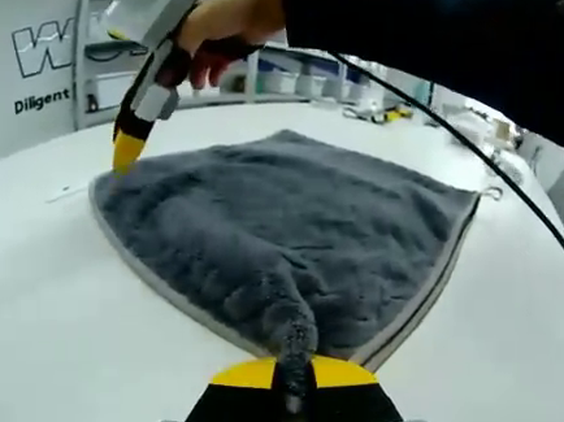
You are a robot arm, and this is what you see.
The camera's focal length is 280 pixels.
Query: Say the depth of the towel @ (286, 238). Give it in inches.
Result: Depth: 7.5 inches.
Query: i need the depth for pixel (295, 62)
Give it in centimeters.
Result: 321.0 centimeters or so.
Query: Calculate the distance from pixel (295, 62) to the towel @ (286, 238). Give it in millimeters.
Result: 3595 millimeters or so.
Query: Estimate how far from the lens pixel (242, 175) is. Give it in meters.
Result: Depth: 0.295 meters.
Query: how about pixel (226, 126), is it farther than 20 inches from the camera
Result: Yes.
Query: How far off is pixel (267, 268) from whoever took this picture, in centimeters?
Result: The camera is 15.5 centimeters from pixel (267, 268).
